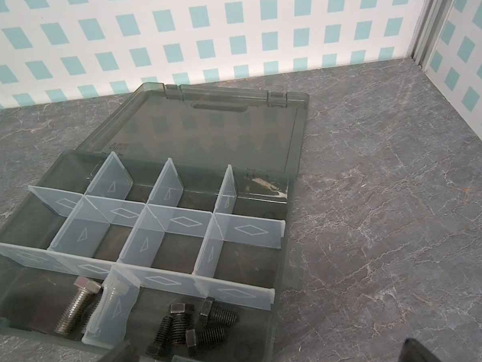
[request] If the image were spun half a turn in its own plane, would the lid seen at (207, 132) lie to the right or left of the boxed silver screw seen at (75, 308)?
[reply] left
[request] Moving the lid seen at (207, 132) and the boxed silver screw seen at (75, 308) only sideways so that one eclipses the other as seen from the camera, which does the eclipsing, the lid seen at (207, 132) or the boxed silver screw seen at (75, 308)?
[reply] the boxed silver screw
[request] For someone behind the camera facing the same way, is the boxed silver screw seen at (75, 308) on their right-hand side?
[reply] no
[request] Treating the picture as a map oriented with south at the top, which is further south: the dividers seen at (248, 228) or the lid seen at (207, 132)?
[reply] the lid
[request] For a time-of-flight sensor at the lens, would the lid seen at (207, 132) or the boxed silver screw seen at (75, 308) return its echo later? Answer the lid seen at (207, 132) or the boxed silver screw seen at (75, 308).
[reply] the lid
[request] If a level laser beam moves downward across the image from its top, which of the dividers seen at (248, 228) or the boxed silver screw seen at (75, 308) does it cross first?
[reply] the dividers
